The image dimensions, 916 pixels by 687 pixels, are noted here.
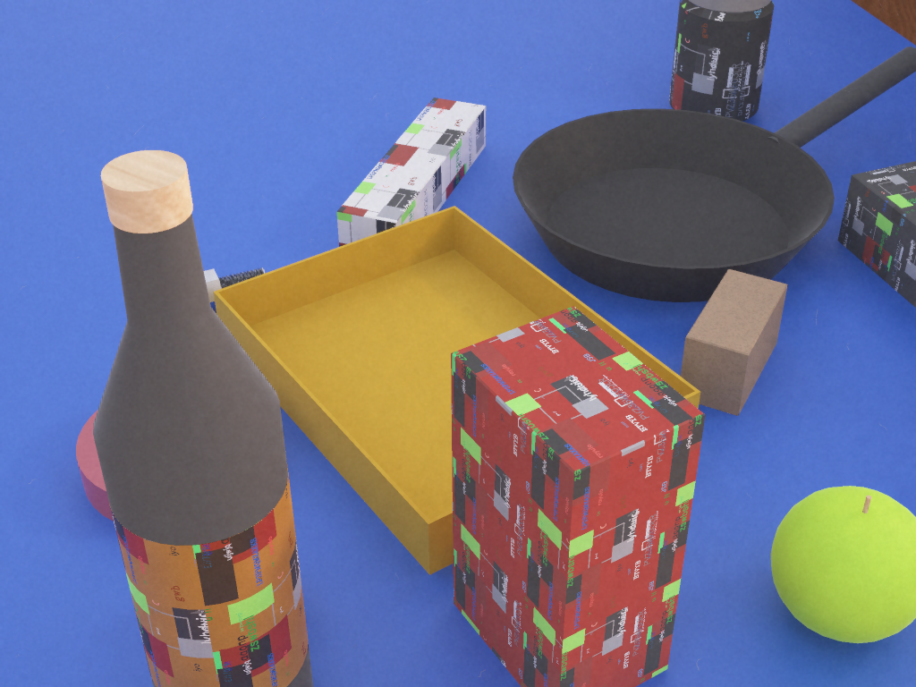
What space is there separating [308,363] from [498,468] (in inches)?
11.76

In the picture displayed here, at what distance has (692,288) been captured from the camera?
88.1 centimetres

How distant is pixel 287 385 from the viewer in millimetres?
783

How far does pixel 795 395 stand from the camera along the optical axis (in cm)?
81.6

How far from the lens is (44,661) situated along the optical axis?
64.8cm

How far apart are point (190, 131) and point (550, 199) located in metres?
0.34

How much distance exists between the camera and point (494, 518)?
0.59 meters

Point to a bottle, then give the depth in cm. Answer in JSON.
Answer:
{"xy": [194, 458], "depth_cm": 48.4}

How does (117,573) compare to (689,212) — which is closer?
(117,573)

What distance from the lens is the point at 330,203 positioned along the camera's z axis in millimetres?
1012

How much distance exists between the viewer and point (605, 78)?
47.03 inches

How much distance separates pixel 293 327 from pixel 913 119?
2.001 ft

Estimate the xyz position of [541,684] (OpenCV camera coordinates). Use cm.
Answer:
(4.1, 16.6, 60.9)

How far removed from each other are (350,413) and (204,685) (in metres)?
0.27

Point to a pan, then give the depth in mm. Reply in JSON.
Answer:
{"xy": [684, 192], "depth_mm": 1015}

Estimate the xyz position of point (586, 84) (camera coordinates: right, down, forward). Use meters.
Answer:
(0.121, -0.244, 1.184)

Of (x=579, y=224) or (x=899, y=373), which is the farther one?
(x=579, y=224)

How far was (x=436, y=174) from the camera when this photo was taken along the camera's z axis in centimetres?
97.7

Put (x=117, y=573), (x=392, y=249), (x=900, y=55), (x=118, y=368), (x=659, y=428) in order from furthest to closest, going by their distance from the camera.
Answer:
1. (x=900, y=55)
2. (x=392, y=249)
3. (x=117, y=573)
4. (x=659, y=428)
5. (x=118, y=368)
